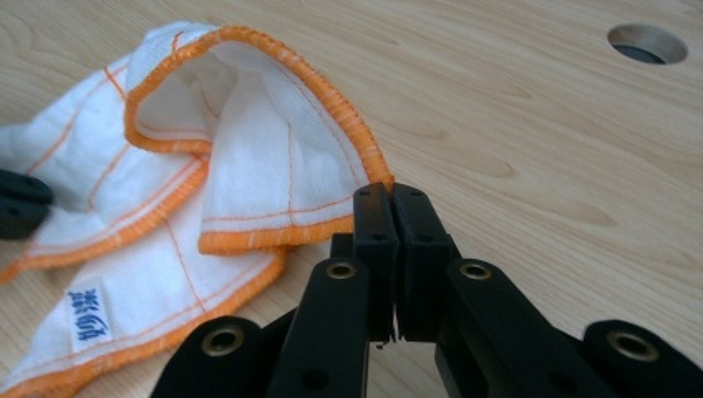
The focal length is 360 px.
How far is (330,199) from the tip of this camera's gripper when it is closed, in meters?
0.025

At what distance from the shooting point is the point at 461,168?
191mm

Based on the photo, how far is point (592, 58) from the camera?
243mm

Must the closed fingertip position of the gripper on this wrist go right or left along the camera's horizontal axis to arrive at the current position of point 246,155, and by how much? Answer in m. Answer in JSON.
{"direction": "left", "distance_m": 0.049}

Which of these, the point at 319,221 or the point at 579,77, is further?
the point at 579,77

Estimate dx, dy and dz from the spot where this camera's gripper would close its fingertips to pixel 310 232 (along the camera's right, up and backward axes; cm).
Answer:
(-2.3, -0.5, -1.3)

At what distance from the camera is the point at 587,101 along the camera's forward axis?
21.9cm

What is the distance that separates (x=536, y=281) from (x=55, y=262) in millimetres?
201

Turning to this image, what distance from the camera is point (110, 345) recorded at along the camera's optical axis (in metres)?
0.134

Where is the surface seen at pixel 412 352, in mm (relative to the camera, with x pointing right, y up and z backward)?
(24, -60, -140)

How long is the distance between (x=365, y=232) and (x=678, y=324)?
5.87 inches

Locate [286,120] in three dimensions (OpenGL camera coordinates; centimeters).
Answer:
(-2.6, 3.2, -14.7)

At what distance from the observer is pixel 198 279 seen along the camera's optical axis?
14.0cm

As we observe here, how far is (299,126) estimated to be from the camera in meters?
0.145

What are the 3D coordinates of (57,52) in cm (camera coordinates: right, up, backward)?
(-21.5, 10.7, -26.2)

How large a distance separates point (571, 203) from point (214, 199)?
16.5 cm

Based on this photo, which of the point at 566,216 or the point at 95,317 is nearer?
the point at 95,317

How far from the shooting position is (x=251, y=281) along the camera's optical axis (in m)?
0.138

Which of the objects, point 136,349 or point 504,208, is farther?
point 504,208

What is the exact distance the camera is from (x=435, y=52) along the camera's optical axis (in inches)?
9.88

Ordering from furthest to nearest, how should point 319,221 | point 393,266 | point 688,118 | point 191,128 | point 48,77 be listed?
point 48,77, point 688,118, point 191,128, point 319,221, point 393,266

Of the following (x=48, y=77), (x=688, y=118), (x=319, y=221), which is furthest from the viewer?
(x=48, y=77)

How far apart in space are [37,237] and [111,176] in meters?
0.037

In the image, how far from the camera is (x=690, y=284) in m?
0.153

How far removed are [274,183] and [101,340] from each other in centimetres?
8.8

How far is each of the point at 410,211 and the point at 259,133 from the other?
0.080 metres

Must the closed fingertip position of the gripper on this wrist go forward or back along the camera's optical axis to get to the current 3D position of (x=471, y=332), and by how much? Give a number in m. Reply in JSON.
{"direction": "back", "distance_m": 0.051}
